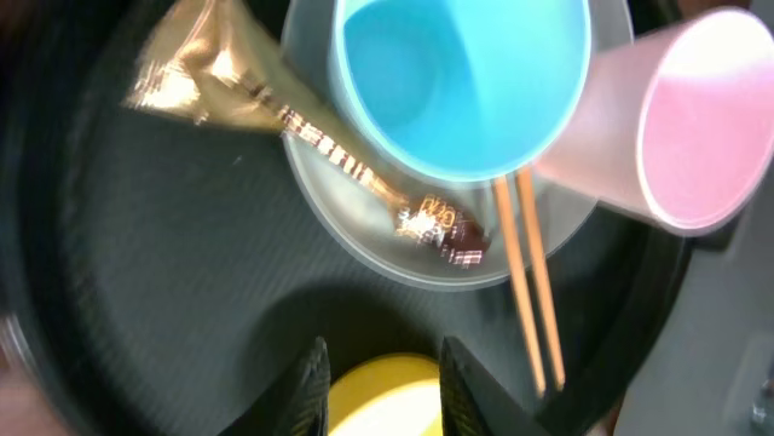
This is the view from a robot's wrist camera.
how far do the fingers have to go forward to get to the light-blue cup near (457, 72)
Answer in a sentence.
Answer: The forward offset of the light-blue cup near (457, 72) from the gripper's fingertips along the approach axis is 12.2cm.
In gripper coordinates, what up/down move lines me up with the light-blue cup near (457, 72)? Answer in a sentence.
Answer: The TCP, moving up or down in the end effector's frame to center on the light-blue cup near (457, 72), needs to go 5.3cm up.
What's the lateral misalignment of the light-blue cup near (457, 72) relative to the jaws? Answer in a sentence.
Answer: The lateral shift required before the jaws line up with the light-blue cup near (457, 72) is 3.3cm right.
